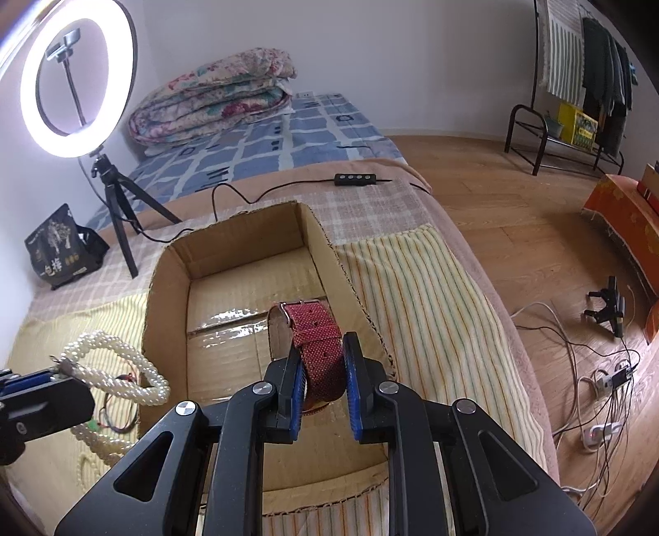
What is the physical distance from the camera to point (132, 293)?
28.9cm

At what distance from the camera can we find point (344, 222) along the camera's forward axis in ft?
1.084

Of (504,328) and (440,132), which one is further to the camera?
(440,132)

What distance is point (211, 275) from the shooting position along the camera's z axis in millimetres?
285

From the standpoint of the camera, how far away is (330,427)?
0.165m

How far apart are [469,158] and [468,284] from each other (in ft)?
4.340

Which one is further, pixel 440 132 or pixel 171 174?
pixel 440 132

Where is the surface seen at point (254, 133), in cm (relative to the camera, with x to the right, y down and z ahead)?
(-24.1, -48.1, 75.3)

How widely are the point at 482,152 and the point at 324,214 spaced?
1.462 metres

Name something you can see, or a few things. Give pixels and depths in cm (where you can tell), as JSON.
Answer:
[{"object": "red-strapped watch", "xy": [317, 342], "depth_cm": 10.2}, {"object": "pearl bracelet", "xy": [120, 367]}, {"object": "tripod", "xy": [118, 193], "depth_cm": 29.6}, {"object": "black bag", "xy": [62, 248]}]

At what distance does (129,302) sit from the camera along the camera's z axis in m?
0.275

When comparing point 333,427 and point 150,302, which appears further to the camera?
point 150,302

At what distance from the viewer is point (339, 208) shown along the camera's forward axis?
35.2 cm

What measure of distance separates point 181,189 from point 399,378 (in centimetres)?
61.4

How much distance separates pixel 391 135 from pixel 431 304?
152.8 cm

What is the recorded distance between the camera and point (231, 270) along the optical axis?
0.287 metres

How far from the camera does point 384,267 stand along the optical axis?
0.264m

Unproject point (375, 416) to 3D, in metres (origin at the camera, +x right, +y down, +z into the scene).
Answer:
(0.016, 0.044, 0.069)
